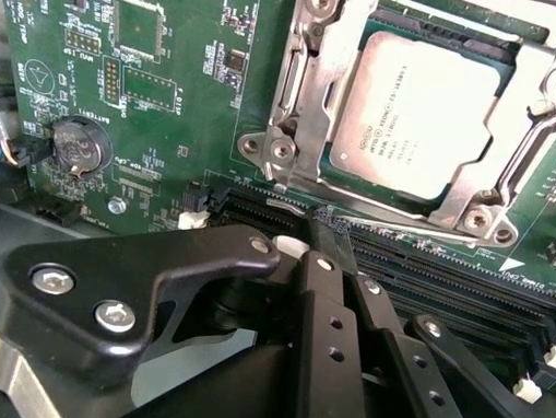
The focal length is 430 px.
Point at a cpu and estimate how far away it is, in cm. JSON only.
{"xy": [421, 109], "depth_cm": 12.6}
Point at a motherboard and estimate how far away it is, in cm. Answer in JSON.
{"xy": [160, 122], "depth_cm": 15.9}
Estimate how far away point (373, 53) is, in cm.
12.1
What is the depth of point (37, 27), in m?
0.150
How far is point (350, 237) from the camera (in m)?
0.161
